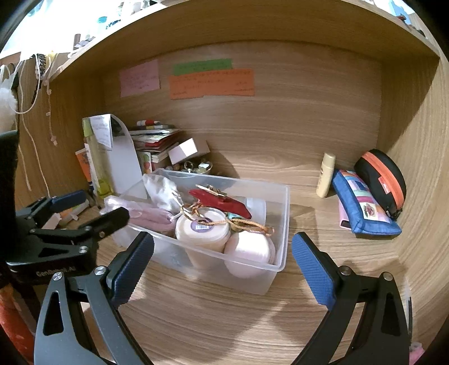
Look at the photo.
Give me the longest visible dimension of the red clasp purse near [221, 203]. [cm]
7.7 centimetres.
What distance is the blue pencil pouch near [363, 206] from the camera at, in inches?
8.5 inches.
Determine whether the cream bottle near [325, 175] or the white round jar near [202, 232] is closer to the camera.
The white round jar.
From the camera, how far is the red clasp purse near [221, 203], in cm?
20.2 centimetres.
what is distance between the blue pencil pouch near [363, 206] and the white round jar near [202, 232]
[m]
0.261 metres.
